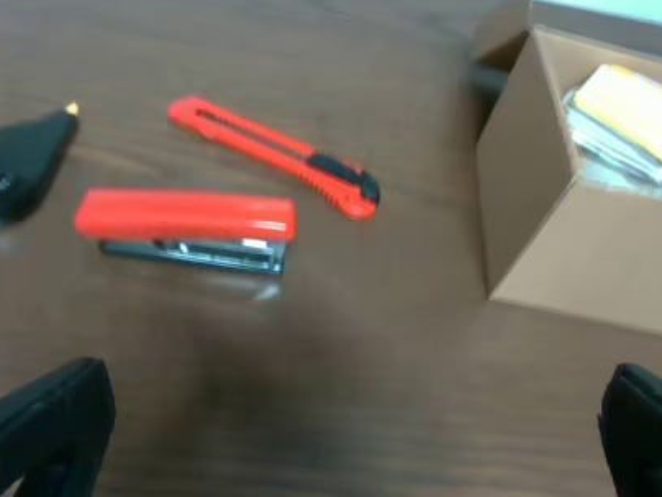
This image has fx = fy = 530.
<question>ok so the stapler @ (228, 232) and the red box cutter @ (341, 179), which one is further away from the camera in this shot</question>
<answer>the red box cutter</answer>
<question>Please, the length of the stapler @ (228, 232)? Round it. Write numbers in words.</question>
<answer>ten centimetres</answer>
